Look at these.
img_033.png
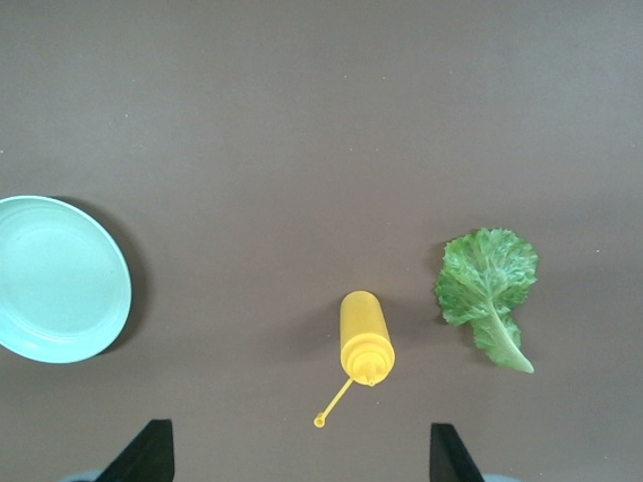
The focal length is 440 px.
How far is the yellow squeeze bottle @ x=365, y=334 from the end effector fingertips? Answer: 22.8 cm.
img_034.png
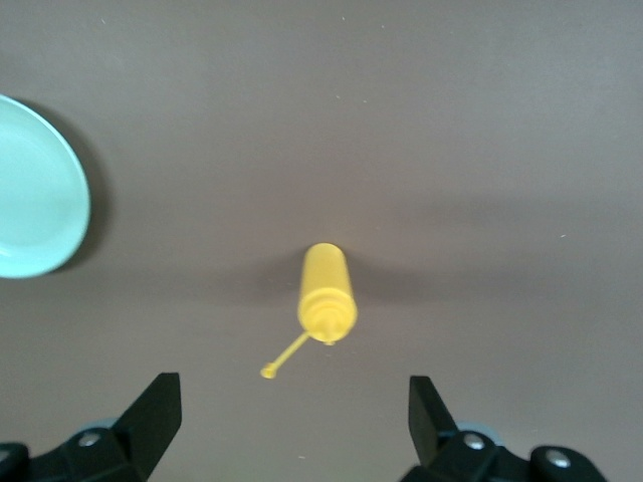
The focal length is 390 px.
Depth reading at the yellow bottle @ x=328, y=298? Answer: 32.2 cm.
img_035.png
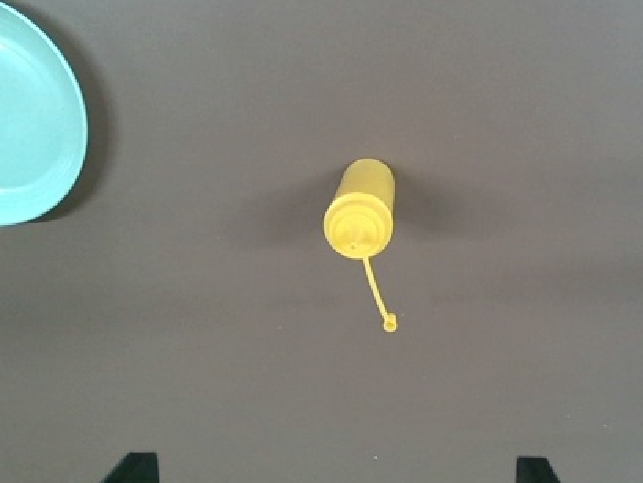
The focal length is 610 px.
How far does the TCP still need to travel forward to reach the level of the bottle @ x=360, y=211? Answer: 25.2 cm.
